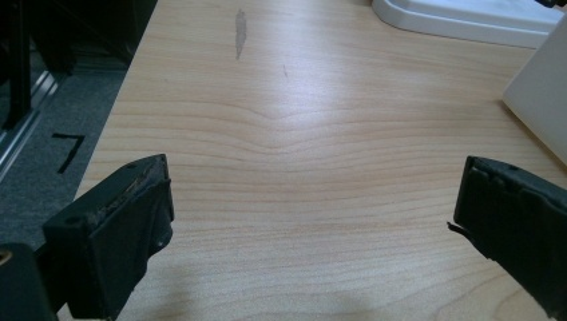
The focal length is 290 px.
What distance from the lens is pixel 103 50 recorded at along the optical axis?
3.517 feet

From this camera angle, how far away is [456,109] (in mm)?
222

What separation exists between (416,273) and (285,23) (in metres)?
0.24

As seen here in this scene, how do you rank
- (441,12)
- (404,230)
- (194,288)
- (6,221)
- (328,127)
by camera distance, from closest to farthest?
(194,288) < (404,230) < (328,127) < (441,12) < (6,221)

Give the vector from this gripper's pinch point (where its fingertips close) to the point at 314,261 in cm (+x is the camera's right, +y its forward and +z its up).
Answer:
(0.3, 0.9, -4.0)

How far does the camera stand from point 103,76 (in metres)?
1.10

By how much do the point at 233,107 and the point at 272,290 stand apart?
4.32 inches

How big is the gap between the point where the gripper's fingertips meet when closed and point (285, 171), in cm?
4.0

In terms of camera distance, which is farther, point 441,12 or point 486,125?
point 441,12

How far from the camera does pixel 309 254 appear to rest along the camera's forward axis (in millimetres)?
122

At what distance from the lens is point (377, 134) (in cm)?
18.4

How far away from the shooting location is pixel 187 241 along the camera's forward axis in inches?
4.62

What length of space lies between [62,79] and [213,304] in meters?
1.28

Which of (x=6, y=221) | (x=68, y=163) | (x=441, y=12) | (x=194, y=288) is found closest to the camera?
(x=194, y=288)

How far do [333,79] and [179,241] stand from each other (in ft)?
0.53

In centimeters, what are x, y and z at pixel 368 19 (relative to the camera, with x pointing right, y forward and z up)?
(9.4, 31.9, 15.6)

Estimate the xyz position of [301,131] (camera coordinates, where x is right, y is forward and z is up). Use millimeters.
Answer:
(11, 173, 17)

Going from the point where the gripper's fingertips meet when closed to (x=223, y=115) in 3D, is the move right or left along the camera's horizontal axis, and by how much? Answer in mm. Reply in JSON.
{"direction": "left", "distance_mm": 45}

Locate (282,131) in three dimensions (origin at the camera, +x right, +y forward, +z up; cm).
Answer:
(-0.1, 17.1, 1.7)

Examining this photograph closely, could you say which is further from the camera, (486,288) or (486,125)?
(486,125)

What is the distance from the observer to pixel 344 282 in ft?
0.38

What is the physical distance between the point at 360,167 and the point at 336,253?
2.19 inches

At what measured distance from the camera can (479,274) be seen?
0.13m

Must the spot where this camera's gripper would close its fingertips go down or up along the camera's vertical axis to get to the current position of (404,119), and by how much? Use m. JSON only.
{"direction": "up", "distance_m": 0.030}

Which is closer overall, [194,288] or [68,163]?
[194,288]

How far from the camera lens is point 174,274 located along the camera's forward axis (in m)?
0.11

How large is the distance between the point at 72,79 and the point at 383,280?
1295 millimetres
